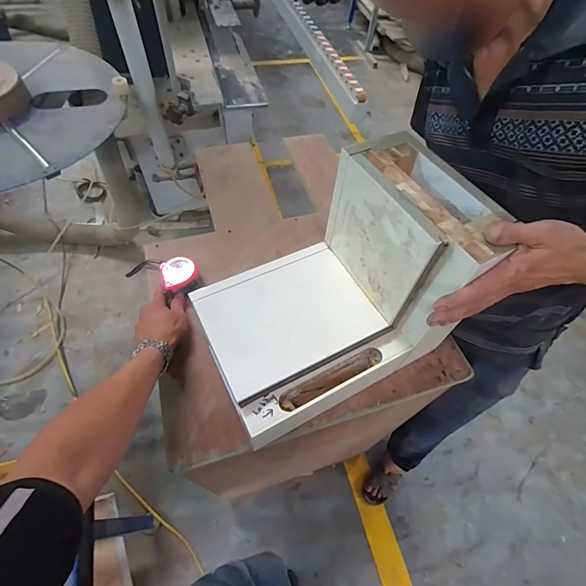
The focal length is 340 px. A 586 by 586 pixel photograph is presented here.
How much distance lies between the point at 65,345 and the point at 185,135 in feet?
3.718

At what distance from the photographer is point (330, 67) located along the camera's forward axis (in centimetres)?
124.9

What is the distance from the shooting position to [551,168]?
0.392 m

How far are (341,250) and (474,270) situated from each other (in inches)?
9.76

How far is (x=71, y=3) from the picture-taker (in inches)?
45.71

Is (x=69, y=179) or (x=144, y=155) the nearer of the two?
(x=144, y=155)

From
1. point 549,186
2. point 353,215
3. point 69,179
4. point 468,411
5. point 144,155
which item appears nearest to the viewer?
point 549,186

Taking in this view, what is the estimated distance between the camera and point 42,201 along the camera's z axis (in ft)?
6.880

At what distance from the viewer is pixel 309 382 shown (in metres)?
0.517

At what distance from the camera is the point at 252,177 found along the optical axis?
3.030 ft

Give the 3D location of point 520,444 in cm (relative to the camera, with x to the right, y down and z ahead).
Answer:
(99.6, 66.7, 148.5)

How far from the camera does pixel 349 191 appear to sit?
19.79 inches

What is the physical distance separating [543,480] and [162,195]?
217.1cm

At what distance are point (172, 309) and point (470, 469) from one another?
4.518ft

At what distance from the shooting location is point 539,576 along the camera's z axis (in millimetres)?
1199

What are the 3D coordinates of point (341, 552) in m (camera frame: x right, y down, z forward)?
(0.174, 0.927, 1.210)

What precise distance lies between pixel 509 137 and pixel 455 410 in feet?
2.094

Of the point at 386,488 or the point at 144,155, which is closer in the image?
the point at 386,488

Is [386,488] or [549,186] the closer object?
[549,186]

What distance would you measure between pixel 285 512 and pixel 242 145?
51.04 inches

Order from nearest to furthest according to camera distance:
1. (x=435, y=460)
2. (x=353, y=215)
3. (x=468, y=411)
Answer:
1. (x=353, y=215)
2. (x=468, y=411)
3. (x=435, y=460)

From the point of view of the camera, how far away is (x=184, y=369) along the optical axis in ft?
1.993

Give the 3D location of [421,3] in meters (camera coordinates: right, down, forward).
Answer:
(0.175, -0.396, 0.462)
